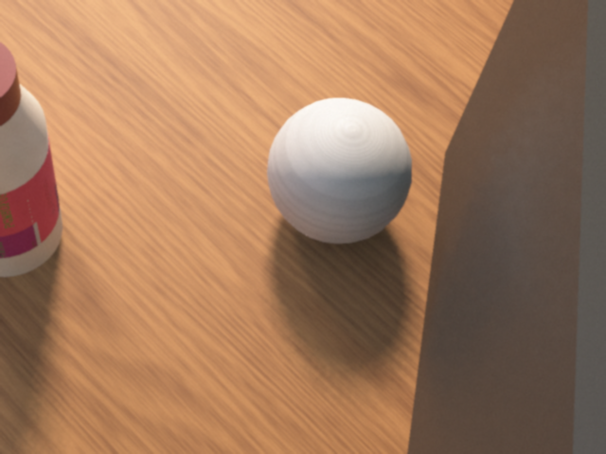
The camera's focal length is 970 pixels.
Query: Is the separation between the ball at (x=339, y=170) and the camera under 600 mm? Yes or no?
Result: Yes.
Query: Compare the depth of pixel (x=430, y=216) and pixel (x=54, y=191); which is closer to the camera?
Result: pixel (x=54, y=191)
Query: How far is pixel (x=201, y=123) from me, looking through this camera in millimeters? Roughly is fine. Just the number.
Result: 418
